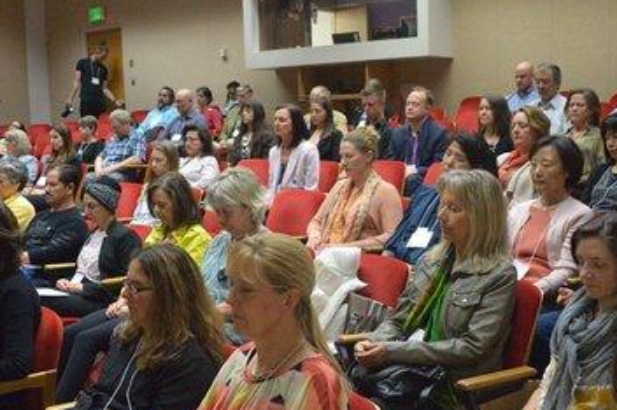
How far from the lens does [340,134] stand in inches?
233

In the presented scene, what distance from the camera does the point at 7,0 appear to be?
502 inches

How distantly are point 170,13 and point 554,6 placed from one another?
532 cm

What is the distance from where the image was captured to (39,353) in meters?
2.69

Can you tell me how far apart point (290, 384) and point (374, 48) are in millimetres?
7087

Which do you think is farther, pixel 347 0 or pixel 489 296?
pixel 347 0

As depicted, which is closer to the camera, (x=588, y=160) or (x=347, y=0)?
(x=588, y=160)

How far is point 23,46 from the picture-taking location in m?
13.1

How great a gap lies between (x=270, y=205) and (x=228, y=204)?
1.59 m

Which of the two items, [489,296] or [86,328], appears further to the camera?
[86,328]

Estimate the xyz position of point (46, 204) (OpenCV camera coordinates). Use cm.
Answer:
(-197, -1, 629)

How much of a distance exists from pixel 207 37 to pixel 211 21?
205mm

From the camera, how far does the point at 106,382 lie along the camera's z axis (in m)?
2.26

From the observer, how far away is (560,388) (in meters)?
2.08

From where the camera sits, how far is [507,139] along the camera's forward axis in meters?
5.07

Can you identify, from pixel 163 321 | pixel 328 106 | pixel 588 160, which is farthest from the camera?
pixel 328 106

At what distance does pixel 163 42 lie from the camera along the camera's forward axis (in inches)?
451

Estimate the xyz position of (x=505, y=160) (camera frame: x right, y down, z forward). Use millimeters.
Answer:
(1008, -226, 4359)

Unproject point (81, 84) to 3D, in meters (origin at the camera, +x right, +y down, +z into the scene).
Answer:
(-2.87, -1.51, 10.68)

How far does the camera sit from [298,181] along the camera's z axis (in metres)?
5.31

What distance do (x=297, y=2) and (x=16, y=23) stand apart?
19.0 ft

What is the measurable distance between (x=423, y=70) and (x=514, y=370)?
6.90 m

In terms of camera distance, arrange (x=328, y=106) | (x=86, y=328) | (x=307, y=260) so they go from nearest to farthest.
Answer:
(x=307, y=260)
(x=86, y=328)
(x=328, y=106)
